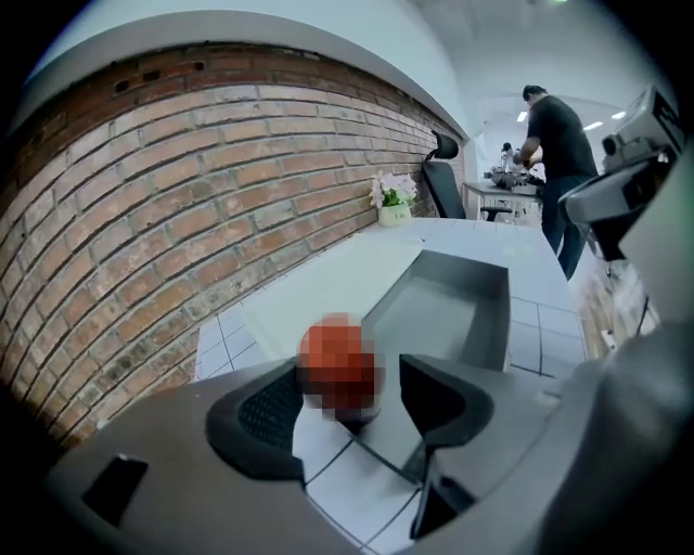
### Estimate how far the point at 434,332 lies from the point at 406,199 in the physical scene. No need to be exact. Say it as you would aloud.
Forty-seven centimetres

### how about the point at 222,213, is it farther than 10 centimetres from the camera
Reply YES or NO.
YES

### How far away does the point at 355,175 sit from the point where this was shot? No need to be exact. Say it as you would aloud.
Fifty-five centimetres

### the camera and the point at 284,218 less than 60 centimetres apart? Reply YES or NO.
YES

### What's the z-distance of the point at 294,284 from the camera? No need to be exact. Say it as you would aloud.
Twenty-one centimetres

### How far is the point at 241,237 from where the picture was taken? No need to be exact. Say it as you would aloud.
Thirty-five centimetres

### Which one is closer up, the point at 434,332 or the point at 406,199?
The point at 434,332

